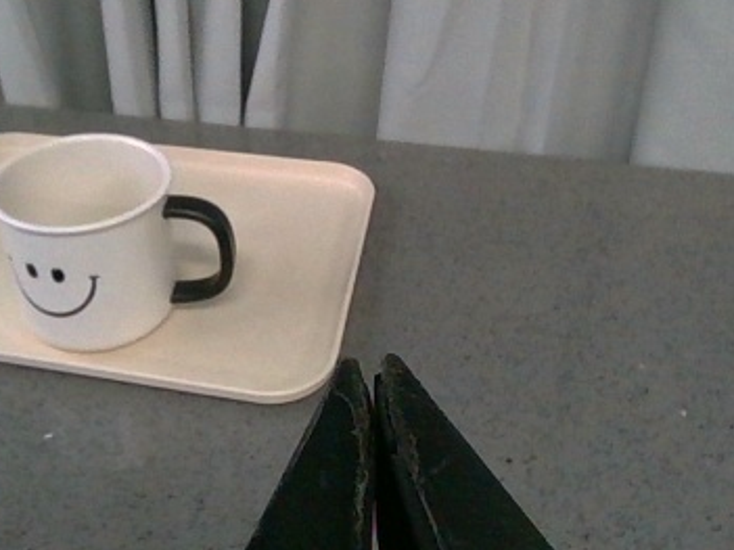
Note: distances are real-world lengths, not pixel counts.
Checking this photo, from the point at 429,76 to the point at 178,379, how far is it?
11.91 inches

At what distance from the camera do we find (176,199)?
1.409ft

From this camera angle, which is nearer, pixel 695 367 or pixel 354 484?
pixel 354 484

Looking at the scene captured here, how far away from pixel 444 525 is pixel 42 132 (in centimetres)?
65.2

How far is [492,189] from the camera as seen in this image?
1.979 ft

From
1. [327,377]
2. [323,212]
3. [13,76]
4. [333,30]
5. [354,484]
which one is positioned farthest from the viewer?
[13,76]

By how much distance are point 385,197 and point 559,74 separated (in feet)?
0.506

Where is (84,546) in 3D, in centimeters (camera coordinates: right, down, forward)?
(-12.1, 11.6, 35.7)

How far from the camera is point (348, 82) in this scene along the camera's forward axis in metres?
0.654

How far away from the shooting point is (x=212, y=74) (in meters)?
0.637

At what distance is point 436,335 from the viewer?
0.475 metres

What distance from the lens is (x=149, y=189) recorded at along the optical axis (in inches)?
17.62

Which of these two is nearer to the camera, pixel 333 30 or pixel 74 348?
pixel 74 348

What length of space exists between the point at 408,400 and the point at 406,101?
0.554 m

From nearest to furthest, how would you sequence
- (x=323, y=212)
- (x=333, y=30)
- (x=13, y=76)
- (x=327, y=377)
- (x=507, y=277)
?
(x=327, y=377) < (x=507, y=277) < (x=323, y=212) < (x=333, y=30) < (x=13, y=76)

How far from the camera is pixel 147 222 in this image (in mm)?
411

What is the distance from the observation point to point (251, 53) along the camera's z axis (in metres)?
0.636

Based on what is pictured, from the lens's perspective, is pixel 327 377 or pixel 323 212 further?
pixel 323 212

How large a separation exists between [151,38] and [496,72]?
269 millimetres

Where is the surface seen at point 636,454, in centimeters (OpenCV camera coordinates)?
(12.7, 8.5, 41.5)

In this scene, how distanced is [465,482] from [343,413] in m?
0.015

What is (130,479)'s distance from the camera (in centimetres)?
38.7

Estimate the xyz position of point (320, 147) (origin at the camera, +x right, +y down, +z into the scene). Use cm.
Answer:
(-3.6, -10.0, 64.4)
